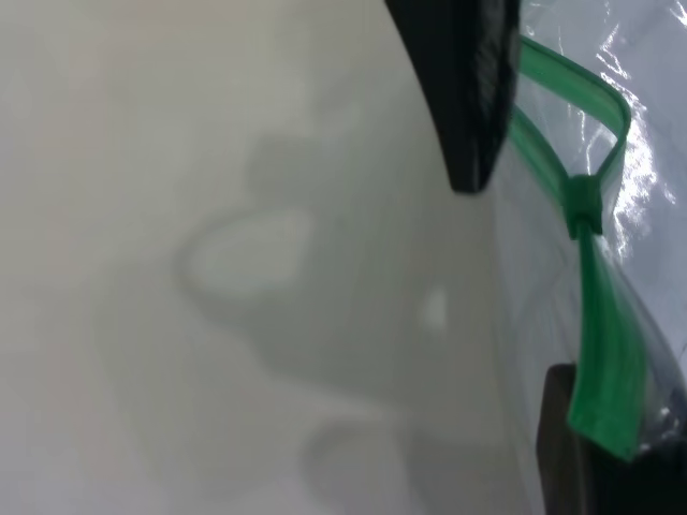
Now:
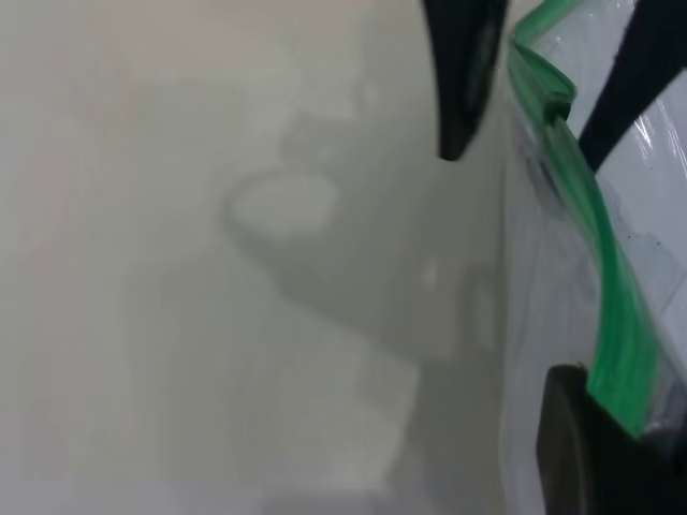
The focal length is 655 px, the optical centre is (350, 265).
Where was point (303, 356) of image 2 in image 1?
[252, 469]
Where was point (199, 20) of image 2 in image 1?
[69, 71]
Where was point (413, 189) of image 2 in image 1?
[352, 236]
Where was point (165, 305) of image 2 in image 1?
[83, 434]
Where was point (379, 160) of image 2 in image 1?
[306, 207]
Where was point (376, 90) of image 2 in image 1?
[290, 121]
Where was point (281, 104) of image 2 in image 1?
[182, 158]
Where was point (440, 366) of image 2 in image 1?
[415, 452]
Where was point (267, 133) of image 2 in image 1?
[171, 197]
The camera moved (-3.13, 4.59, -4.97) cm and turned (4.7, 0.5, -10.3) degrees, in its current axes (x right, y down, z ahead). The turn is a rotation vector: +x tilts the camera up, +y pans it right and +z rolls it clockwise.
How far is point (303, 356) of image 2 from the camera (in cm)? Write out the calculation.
In image 1: (252, 469)
Lens distortion: small
Without the rotation = (252, 469) rotated by (-4.7, -0.5, 10.3) degrees = (202, 507)
Disparity in y = 507 - 356 = 151 px
Pixels from centre = 507 - 265 = 242 px
Depth = (focal length × move down - pixels from centre × move ahead) / disparity = (655 × 4.59 - 242 × (-4.97)) / 151 = (3006.45 - (-1202.74)) / 151 = 4209.19 / 151 = 27.9 cm
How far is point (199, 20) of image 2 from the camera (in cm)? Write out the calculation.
In image 1: (69, 71)
Lens distortion: small
Without the rotation = (69, 71) rotated by (-4.7, -0.5, 10.3) degrees = (103, 81)
Disparity in x = 103 - 199 = -96 px
Pixels from centre = 103 - 350 = -247 px
Depth = (focal length × move right - pixels from centre × move ahead) / disparity = (655 × (-3.13) - (-247) × (-4.97)) / (-96) = (-2050.15 - 1227.59) / (-96) = -3277.74 / (-96) = 34.1 cm
